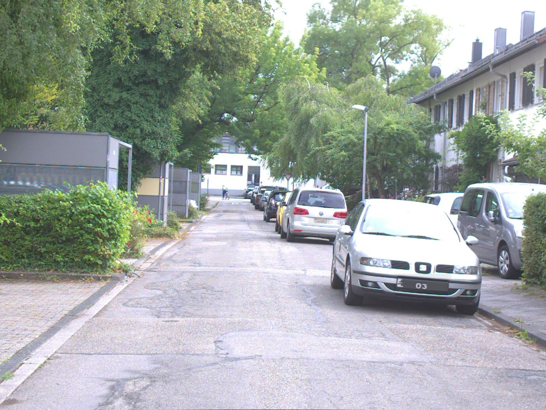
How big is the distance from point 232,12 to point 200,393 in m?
23.9

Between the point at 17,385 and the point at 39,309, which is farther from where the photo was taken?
the point at 39,309

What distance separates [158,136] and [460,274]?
65.1ft

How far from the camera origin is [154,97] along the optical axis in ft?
111

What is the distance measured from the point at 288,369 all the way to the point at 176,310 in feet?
15.3

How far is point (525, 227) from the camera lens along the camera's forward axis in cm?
2097

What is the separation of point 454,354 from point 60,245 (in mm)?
8617

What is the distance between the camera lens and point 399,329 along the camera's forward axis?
43.1 feet

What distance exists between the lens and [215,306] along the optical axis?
1463cm

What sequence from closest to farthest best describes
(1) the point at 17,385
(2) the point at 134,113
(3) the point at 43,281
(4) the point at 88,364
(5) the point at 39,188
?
(1) the point at 17,385
(4) the point at 88,364
(3) the point at 43,281
(5) the point at 39,188
(2) the point at 134,113

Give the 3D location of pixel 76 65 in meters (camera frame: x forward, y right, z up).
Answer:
(17.65, -2.98, 2.09)

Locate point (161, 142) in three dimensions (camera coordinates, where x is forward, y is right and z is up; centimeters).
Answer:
(3340, -317, 177)

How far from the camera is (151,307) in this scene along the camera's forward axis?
1461cm

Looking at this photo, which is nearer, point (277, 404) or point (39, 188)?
point (277, 404)

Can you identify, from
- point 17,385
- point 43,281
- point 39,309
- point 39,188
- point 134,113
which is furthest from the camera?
point 134,113

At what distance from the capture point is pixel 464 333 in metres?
13.1

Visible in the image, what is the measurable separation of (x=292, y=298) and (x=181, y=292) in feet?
5.73

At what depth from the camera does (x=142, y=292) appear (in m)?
16.7

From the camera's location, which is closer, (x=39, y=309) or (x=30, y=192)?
(x=39, y=309)

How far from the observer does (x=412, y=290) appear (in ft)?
48.3

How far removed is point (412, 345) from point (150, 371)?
10.4 ft

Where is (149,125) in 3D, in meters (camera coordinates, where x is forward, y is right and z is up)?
(33.34, -3.53, 2.26)

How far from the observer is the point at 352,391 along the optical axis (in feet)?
29.2
